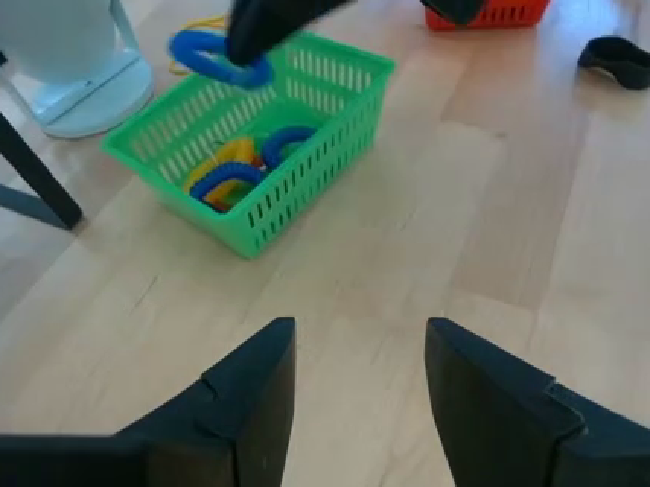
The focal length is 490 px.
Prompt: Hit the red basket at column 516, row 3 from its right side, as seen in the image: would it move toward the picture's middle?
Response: yes

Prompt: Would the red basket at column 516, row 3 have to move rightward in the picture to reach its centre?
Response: no

